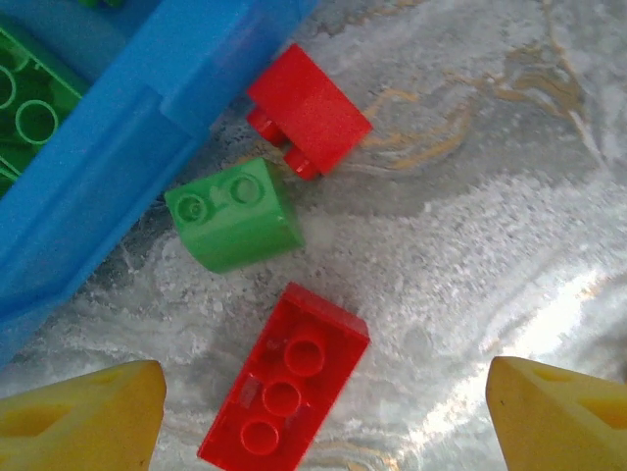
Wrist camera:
Tell me how far into the scene the desk at (470, 225) sits, measured from the camera. [millimetres] Answer in a sentence.

From where the picture was taken, the desk at (470, 225) is about 138 millimeters away.

Give the range difference of point (538, 48) relative to the bin at (98, 187). [millimetres] Answer in a sentence.

Along the viewing axis, point (538, 48) lies beyond the bin at (98, 187) by 39 millimeters.

Estimate depth: the green lego at (235, 215). [millimetres] Answer in a sentence.

The estimated depth of the green lego at (235, 215) from the camera is 112 millimeters.

What is the depth value of the red lego at (284, 392) in millimetres? Answer in a sentence.

Along the camera's viewing axis, the red lego at (284, 392) is 125 millimeters out.

